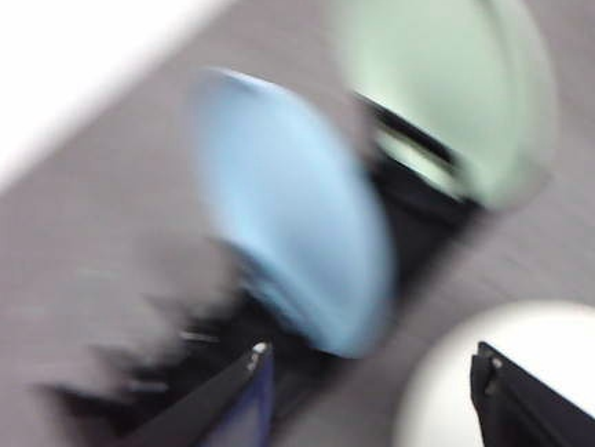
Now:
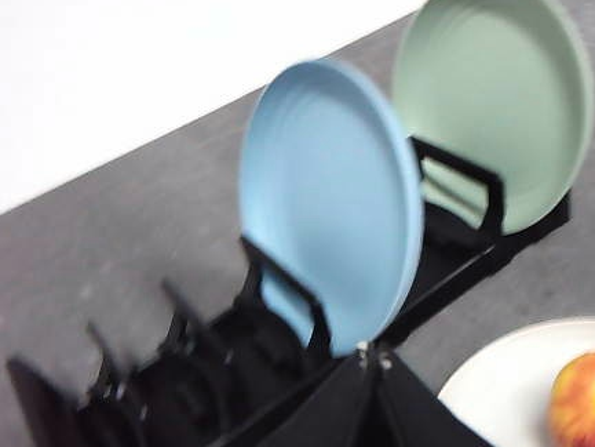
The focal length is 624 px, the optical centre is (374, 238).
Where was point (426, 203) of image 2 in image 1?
[401, 170]
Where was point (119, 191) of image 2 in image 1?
[109, 154]
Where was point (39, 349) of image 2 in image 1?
[70, 338]
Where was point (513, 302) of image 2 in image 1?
[485, 276]
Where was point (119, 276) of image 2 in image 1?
[126, 256]
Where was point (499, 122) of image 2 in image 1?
[463, 98]
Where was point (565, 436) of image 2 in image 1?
hidden
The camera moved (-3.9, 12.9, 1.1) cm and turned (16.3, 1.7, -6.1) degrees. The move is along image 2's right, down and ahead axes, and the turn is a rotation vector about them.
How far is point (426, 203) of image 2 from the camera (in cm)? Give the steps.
In image 1: (401, 170)
Lens distortion: small
Corrected for the turn = (401, 170) rotated by (-16.3, -1.7, 6.1) degrees = (380, 351)
Parallax in y = 351 - 203 = 148 px
Pixels from centre = 351 - 238 = 113 px
Depth = (focal length * move down - pixels from centre * move ahead) / parallax = (624 * 12.9 - 113 * 1.1) / 148 = (8049.6 - 124.3) / 148 = 7925.3 / 148 = 53.5 cm
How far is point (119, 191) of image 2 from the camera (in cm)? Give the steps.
In image 1: (109, 154)
Lens distortion: small
Corrected for the turn = (109, 154) rotated by (-16.3, -1.7, 6.1) degrees = (89, 303)
Parallax in y = 303 - 191 = 112 px
Pixels from centre = 303 - 238 = 65 px
Depth = (focal length * move down - pixels from centre * move ahead) / parallax = (624 * 12.9 - 65 * 1.1) / 112 = (8049.6 - 71.5) / 112 = 7978.1 / 112 = 71.2 cm
